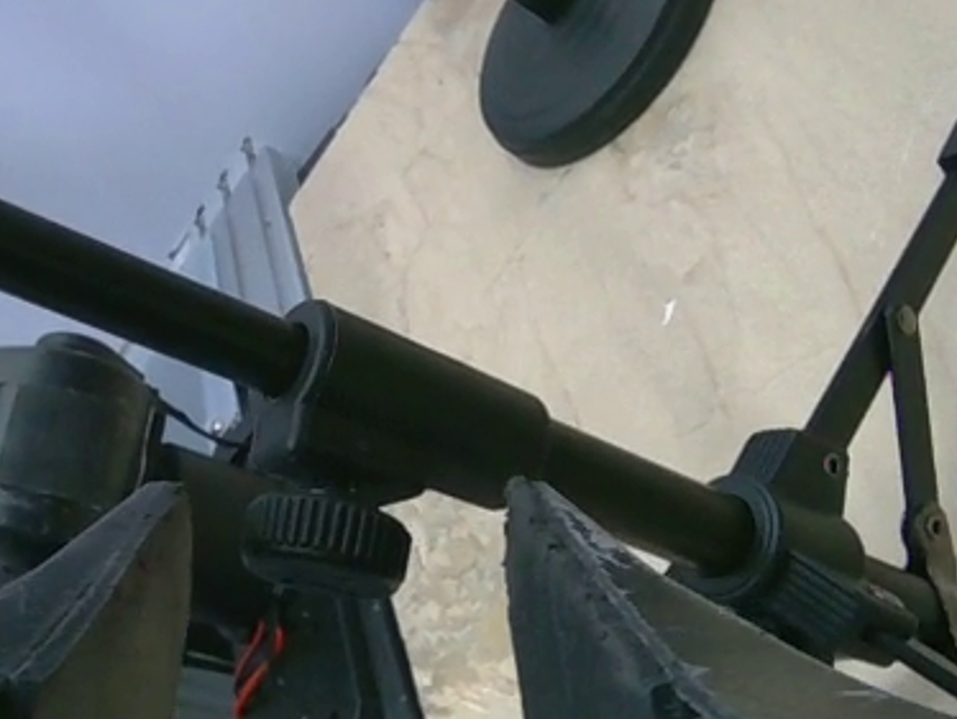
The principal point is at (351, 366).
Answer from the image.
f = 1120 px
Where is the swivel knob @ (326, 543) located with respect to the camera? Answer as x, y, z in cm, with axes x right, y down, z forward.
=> (-0.3, 2.2, 14.1)
